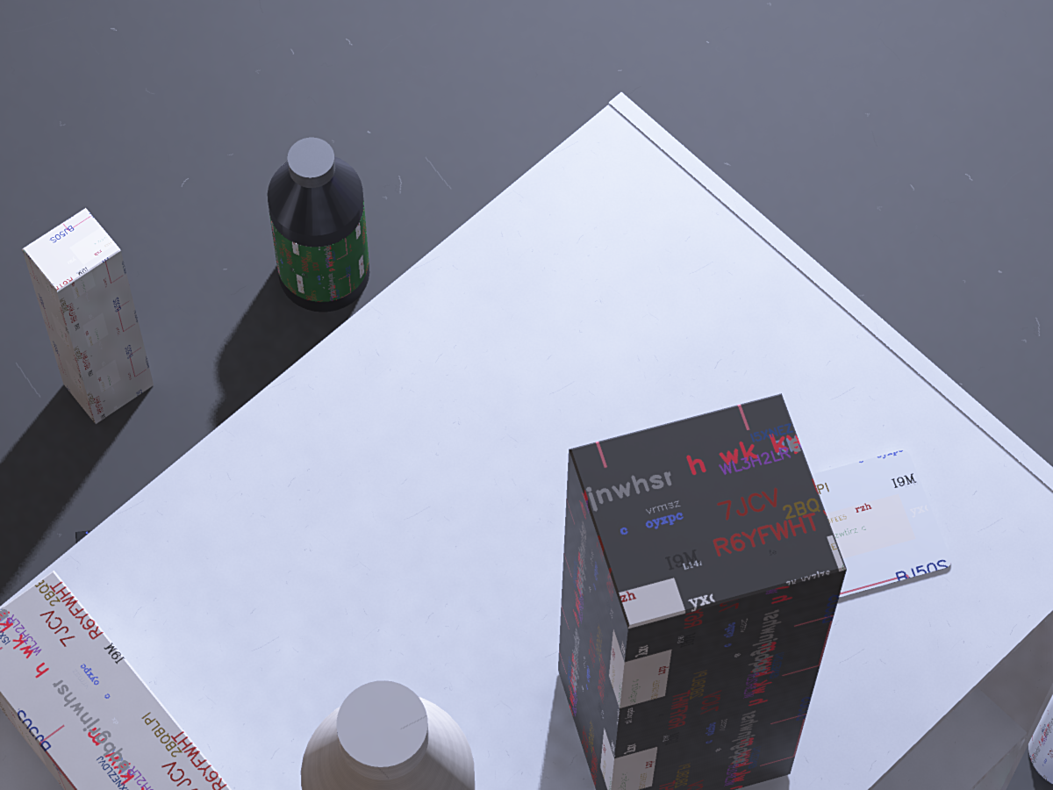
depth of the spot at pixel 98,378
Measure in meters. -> 1.86 meters
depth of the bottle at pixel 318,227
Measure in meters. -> 1.84 meters
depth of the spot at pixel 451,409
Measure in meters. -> 1.17 meters
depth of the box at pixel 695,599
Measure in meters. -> 0.91 meters
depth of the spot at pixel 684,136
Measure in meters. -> 2.01 meters
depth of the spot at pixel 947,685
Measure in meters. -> 1.12 meters
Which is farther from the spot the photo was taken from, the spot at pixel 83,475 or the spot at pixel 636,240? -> The spot at pixel 83,475
